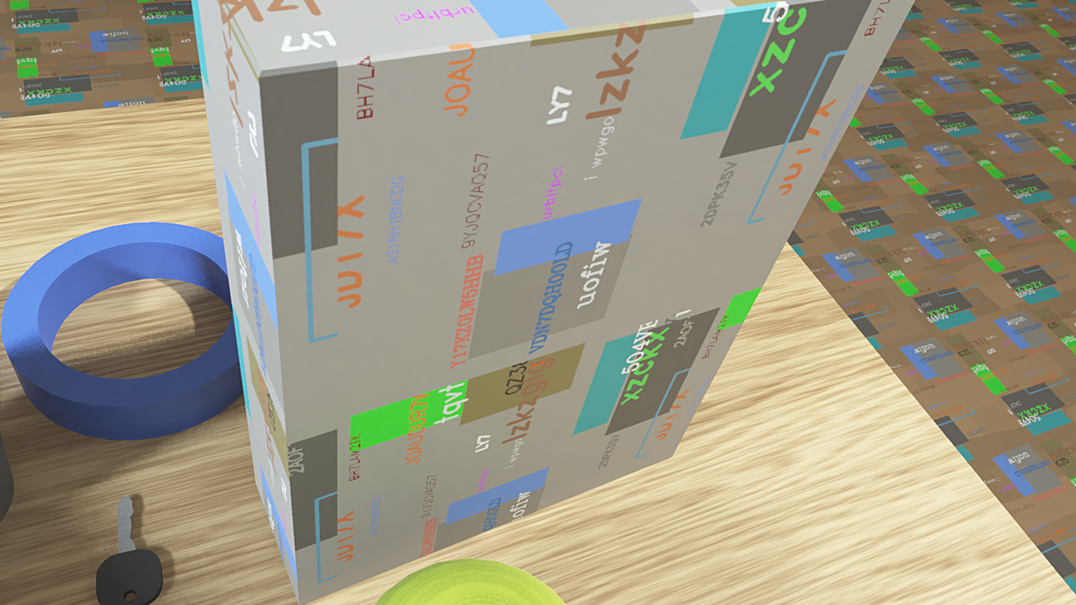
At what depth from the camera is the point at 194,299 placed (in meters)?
0.403

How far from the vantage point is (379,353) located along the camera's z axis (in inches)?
8.94

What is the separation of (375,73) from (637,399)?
19.4 cm

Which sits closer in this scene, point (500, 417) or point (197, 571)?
point (500, 417)

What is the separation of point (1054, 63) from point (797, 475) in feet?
7.142

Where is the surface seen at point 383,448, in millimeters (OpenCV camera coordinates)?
(-47, 44, 264)

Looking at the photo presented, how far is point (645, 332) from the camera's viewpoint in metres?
0.290

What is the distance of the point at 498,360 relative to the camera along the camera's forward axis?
0.846 ft

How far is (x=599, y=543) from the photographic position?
35.6 centimetres

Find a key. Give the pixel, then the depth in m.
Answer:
[128, 567], 0.314 m

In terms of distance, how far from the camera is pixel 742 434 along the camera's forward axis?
1.328 feet

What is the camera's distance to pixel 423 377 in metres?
0.245

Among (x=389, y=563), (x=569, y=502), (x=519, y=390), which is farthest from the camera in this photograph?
(x=569, y=502)

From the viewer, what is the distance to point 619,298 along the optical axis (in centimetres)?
26.5

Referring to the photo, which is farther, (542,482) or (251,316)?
(542,482)

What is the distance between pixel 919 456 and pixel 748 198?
0.222 meters

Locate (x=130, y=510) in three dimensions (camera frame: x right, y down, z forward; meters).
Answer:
(-0.154, 0.079, 0.328)

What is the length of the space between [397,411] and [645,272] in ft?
0.275
